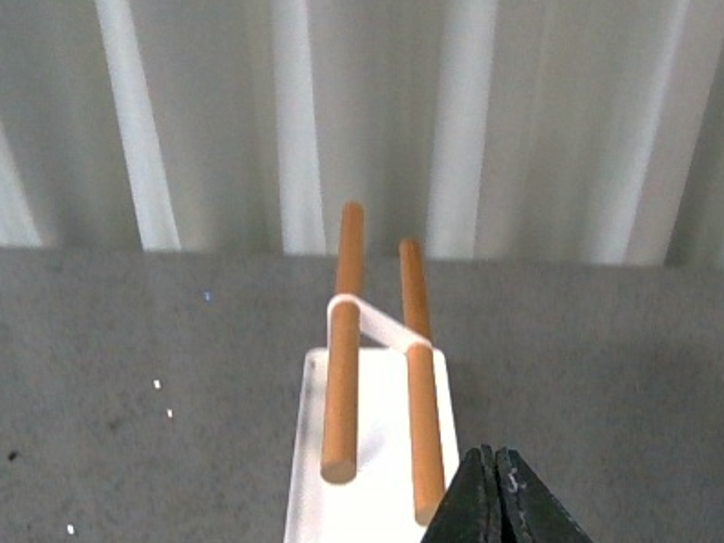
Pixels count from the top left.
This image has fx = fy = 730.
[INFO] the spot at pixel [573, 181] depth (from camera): 71 cm
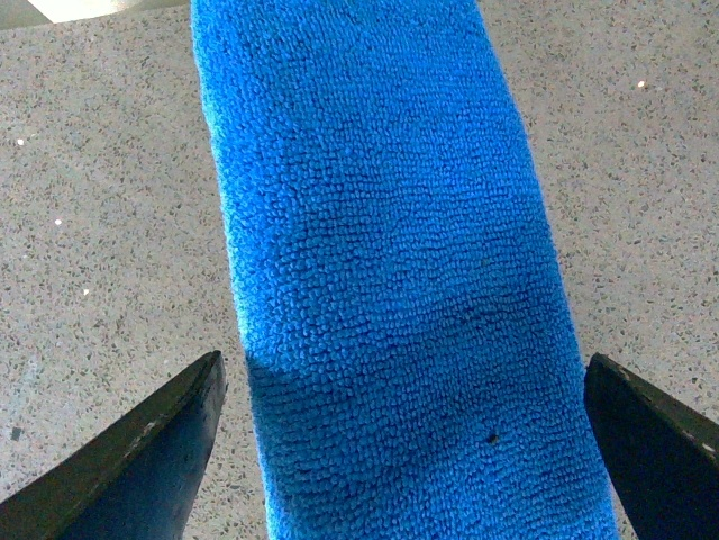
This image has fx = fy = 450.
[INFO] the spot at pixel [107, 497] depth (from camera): 6 cm
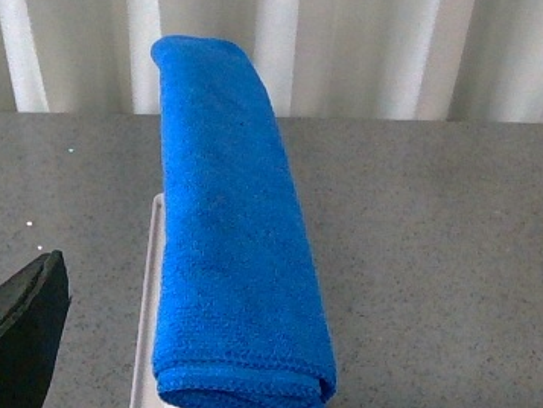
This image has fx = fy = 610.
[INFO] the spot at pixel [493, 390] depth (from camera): 43 cm
